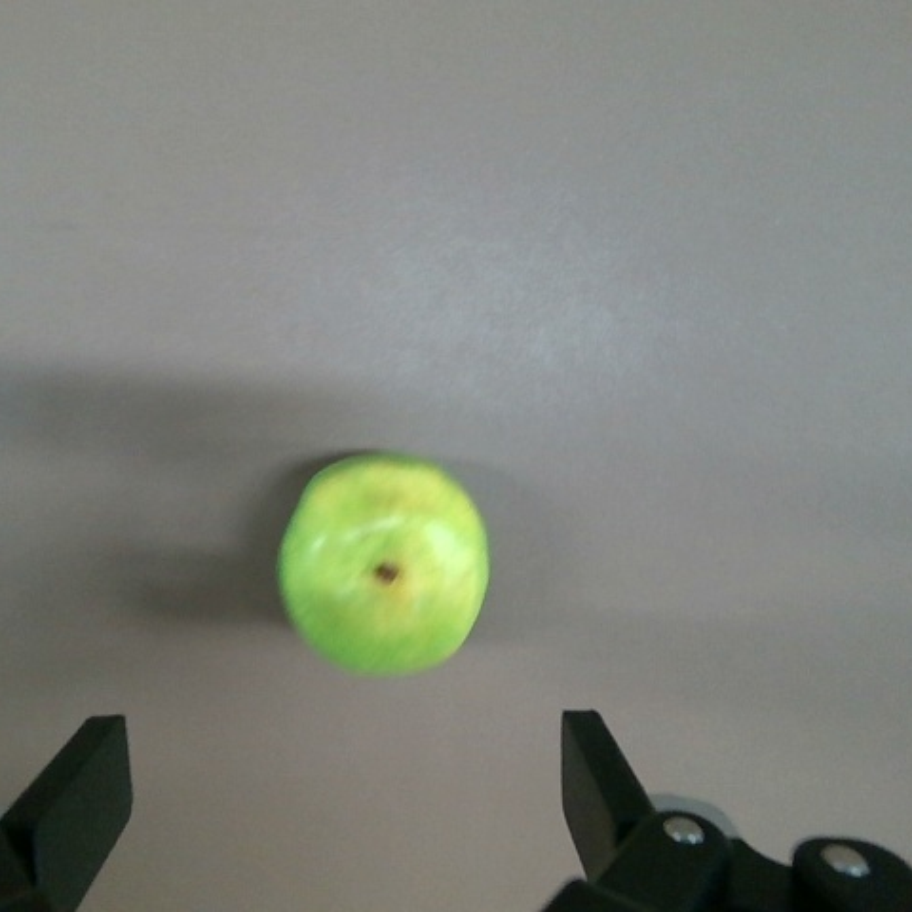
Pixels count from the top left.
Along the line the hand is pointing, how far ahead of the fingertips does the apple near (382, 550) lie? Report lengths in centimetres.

About 8.2 centimetres

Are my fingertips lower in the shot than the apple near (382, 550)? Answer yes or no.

Yes

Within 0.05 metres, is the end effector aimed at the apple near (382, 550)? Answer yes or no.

Yes

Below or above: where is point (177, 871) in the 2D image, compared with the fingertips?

Below

